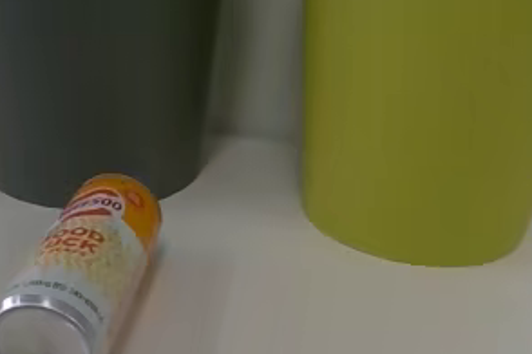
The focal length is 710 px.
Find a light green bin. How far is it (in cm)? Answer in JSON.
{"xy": [464, 31], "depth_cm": 35.8}
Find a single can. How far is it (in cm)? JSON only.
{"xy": [75, 280], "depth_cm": 30.7}
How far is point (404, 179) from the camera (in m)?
0.413
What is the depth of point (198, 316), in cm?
37.7
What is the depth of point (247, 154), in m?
0.577
